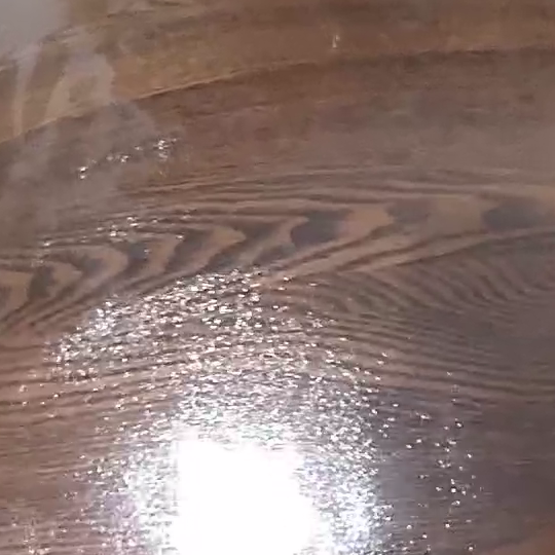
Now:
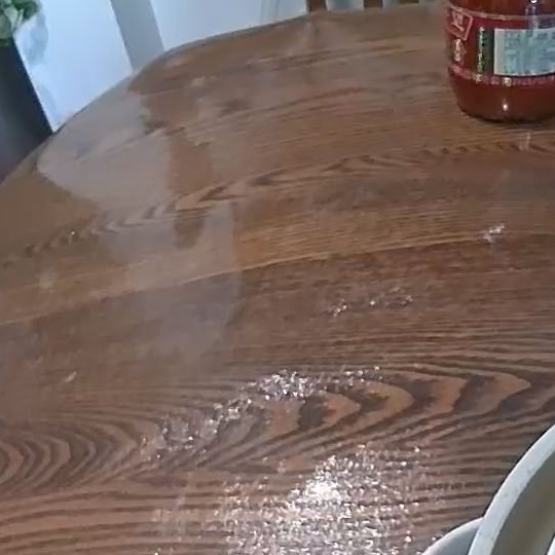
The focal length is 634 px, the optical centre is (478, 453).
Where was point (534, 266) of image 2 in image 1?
[290, 99]
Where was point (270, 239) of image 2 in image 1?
[45, 99]
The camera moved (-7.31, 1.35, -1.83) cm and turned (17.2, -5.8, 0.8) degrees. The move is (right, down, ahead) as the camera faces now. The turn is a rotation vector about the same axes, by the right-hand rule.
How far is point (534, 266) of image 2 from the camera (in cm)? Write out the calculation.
Same point in image 1: (290, 99)
Lens distortion: too large to triangulate
Depth ≈ 25.9 cm
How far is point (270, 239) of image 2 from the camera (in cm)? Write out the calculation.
Same point in image 1: (45, 99)
Lens distortion: too large to triangulate
Depth ≈ 27.1 cm
